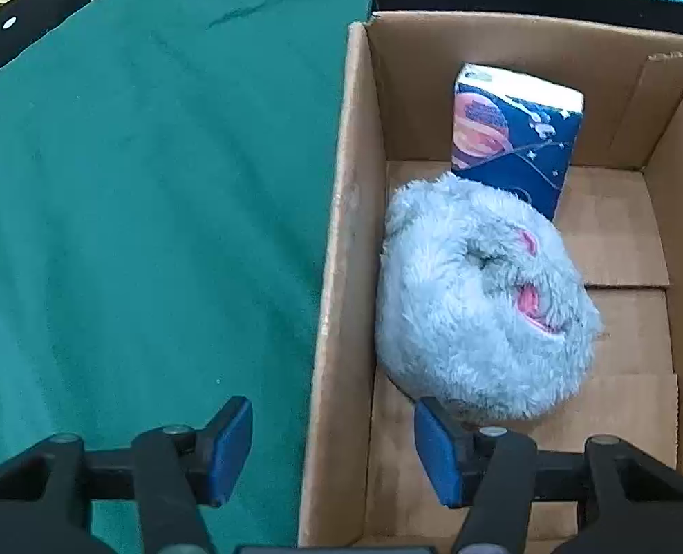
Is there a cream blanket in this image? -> no
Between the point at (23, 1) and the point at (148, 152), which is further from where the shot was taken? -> The point at (23, 1) is the more distant one.
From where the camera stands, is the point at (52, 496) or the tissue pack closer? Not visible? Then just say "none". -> The point at (52, 496) is closer.
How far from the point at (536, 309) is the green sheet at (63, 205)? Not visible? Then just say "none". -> It comes to 30.9 centimetres.
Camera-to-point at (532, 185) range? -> About 20.8 centimetres.
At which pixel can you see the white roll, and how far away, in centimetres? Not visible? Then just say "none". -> none
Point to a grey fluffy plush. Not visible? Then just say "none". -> (478, 300)
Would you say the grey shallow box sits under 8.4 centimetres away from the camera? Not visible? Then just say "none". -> none
